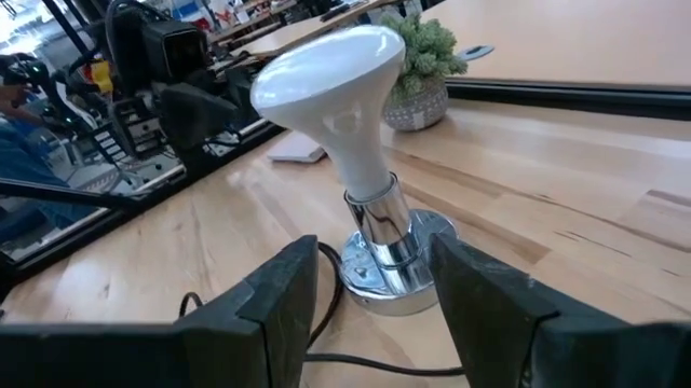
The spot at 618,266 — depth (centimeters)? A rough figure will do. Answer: 22 cm
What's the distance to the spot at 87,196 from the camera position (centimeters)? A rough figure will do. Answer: 59 cm
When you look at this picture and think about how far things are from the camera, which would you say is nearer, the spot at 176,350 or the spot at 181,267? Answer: the spot at 176,350
